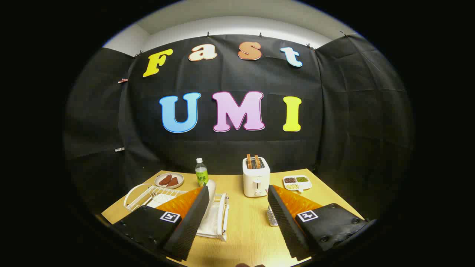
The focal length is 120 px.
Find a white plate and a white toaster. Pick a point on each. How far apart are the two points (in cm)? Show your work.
White plate: pixel (175, 174), depth: about 71.9 cm
White toaster: pixel (256, 176), depth: about 49.1 cm
Difference in the image plane: about 52.7 cm
Depth difference = 71.9 - 49.1 = 22.8 cm
Total distance = sqrt(difference in the image plane^2 + depth difference^2) = sqrt(52.7^2 + 22.8^2) = 57.4 cm
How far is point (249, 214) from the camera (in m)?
0.40
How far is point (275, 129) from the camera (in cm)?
84.1
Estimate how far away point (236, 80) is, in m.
0.75
